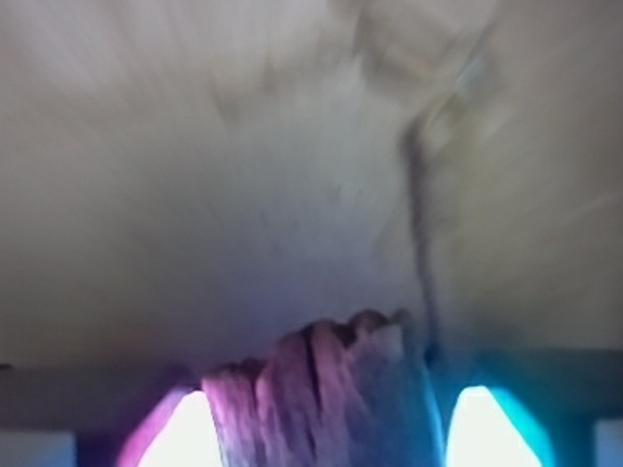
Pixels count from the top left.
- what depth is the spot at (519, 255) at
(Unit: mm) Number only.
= 100
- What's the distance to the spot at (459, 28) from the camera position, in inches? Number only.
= 3.4
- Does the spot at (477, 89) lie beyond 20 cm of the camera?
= No.
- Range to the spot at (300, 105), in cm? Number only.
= 8.7
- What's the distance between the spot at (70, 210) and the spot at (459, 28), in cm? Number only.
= 7.1
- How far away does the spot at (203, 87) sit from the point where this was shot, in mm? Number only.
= 84
